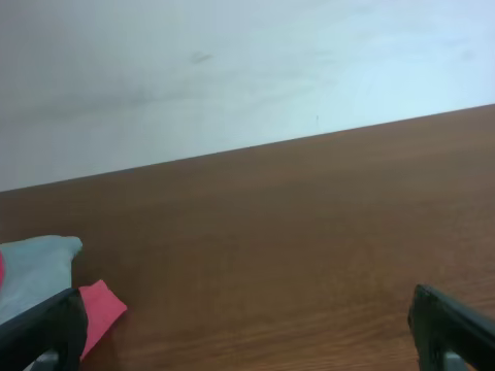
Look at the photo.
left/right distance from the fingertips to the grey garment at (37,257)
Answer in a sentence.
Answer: The left/right displacement of the grey garment at (37,257) relative to the tool tip is 212 millimetres left.
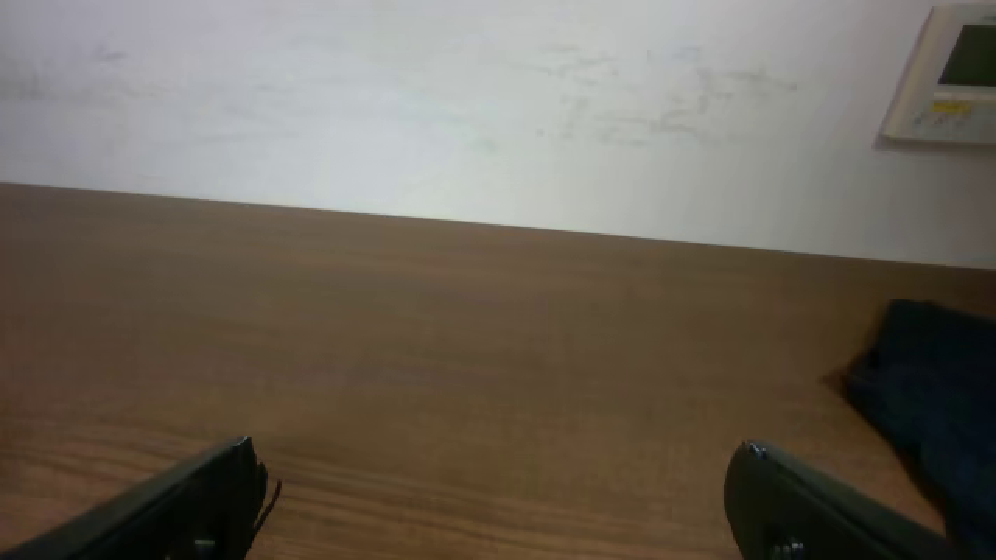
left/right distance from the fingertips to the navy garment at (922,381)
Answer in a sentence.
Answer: The left/right displacement of the navy garment at (922,381) relative to the tool tip is 306 millimetres right.
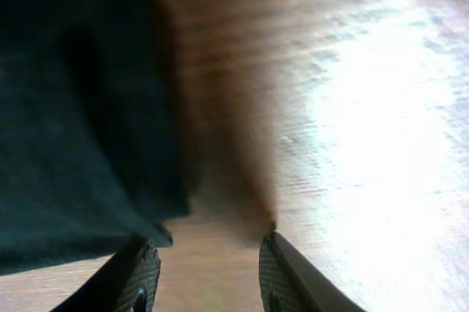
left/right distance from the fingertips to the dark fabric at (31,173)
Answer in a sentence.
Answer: The left/right displacement of the dark fabric at (31,173) relative to the tool tip is 42 millimetres left.
